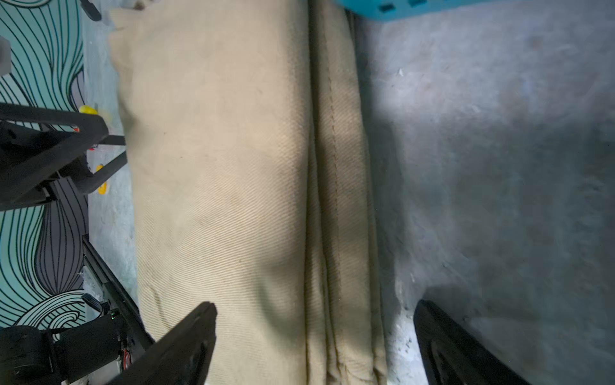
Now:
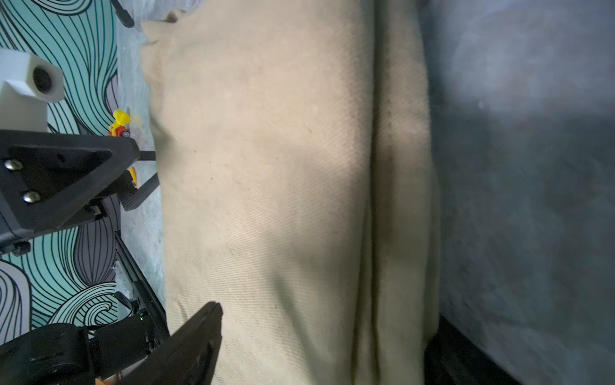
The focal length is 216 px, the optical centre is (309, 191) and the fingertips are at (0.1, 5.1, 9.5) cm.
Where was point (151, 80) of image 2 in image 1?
[119, 65]
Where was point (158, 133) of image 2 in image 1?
[127, 118]
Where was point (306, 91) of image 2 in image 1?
[258, 72]
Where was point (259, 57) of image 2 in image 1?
[218, 39]
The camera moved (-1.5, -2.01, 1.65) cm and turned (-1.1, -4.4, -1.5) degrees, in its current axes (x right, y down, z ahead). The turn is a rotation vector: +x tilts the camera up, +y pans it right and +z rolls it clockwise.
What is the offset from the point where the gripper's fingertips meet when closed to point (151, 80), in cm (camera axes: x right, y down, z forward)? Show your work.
Same point in image 1: (119, 65)
Lens distortion: small, but non-square pixels can throw off triangulation
Depth by eye ≈ 18.6 cm
Right of the camera ≈ -13.8 cm
Down from the camera ≈ -8.9 cm
Offset = (right, down, depth) − fingertips = (-13.8, -8.9, 18.6) − (0.1, 5.1, 9.5) = (-13.9, -14.0, 9.1) cm
Between the fingers? no
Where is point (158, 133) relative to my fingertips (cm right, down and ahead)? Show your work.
Same point in image 1: (127, 118)
Lens distortion: small, but non-square pixels can throw off triangulation
Depth by eye ≈ 19.1 cm
Right of the camera ≈ -13.5 cm
Down from the camera ≈ -4.8 cm
Offset = (right, down, depth) − fingertips = (-13.5, -4.8, 19.1) − (0.1, 5.1, 9.5) = (-13.6, -9.9, 9.6) cm
Between the fingers? no
